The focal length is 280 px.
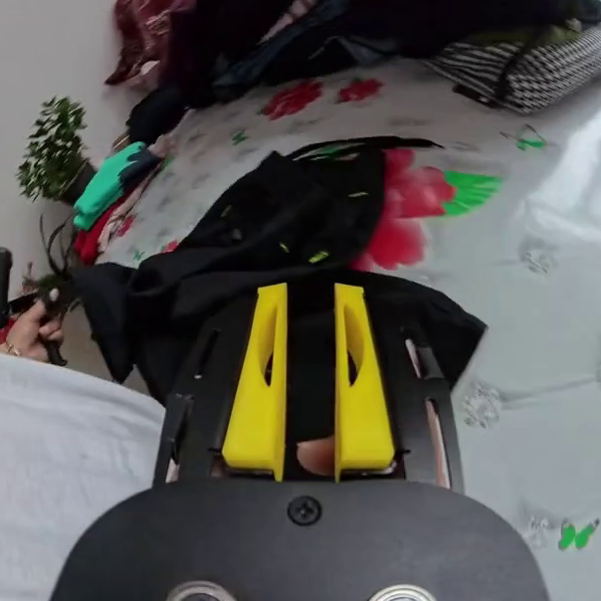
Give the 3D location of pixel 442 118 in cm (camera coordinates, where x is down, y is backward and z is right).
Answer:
(-23.8, -29.6, 19.0)

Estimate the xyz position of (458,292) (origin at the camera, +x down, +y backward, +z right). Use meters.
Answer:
(-0.007, -0.221, 0.137)

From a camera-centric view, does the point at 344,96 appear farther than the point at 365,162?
Yes

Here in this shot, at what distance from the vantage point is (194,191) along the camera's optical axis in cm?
53.0

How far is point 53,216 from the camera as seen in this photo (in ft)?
3.27

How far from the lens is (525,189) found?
21.6 cm

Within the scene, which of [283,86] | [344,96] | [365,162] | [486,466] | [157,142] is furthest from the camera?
[157,142]

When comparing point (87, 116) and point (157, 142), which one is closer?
point (157, 142)

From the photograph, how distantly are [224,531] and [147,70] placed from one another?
1.52 meters

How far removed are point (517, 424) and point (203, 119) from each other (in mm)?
941

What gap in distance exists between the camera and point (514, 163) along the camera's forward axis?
230 mm

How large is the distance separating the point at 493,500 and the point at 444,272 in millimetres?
195

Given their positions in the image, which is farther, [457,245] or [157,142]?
[157,142]

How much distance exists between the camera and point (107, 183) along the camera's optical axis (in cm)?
62.6

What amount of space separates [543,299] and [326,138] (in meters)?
0.36

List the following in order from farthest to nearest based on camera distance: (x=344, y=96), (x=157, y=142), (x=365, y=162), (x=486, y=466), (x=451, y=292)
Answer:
(x=157, y=142) > (x=344, y=96) > (x=365, y=162) > (x=451, y=292) > (x=486, y=466)

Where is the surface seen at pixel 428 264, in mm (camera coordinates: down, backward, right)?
(-33, -243, 119)

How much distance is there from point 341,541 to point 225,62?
2.683ft

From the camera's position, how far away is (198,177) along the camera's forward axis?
54.8 cm

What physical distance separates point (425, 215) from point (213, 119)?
2.227ft

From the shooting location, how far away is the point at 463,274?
0.735ft

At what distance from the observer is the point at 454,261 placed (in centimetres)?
23.2

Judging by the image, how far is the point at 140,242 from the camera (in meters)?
0.58
